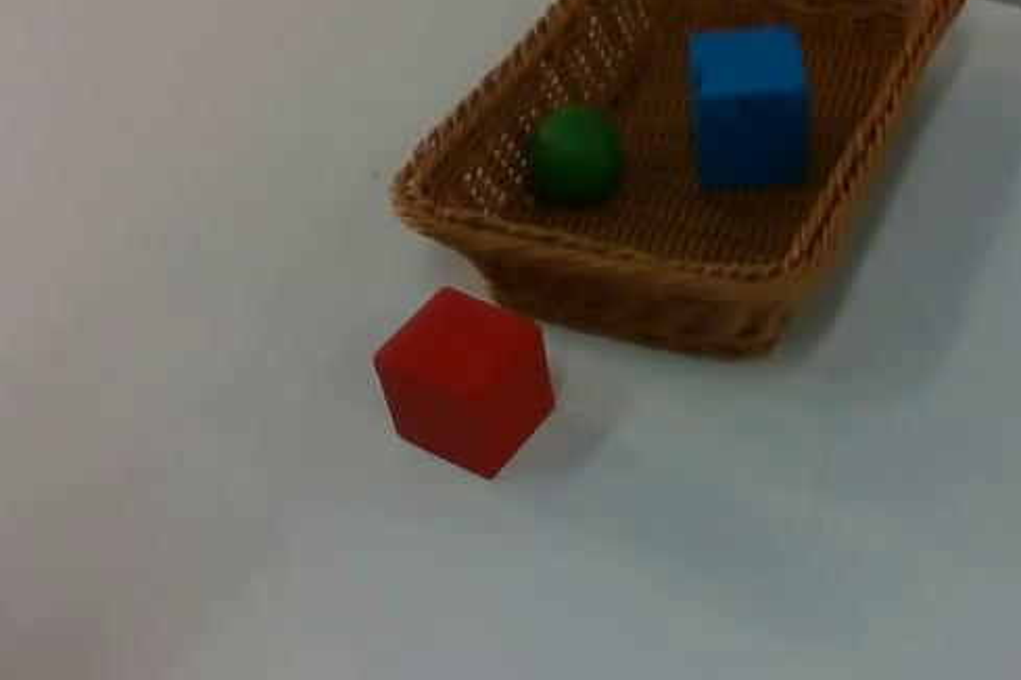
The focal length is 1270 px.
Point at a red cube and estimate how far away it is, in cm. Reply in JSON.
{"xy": [466, 382], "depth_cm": 48.0}
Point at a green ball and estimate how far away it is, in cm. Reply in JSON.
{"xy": [577, 159], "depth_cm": 57.3}
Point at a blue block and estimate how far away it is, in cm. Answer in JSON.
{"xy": [748, 76], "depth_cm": 56.4}
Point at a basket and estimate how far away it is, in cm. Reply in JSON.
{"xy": [683, 268], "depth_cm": 49.1}
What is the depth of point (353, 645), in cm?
46.4
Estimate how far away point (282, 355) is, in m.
0.565
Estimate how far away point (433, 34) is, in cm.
73.0
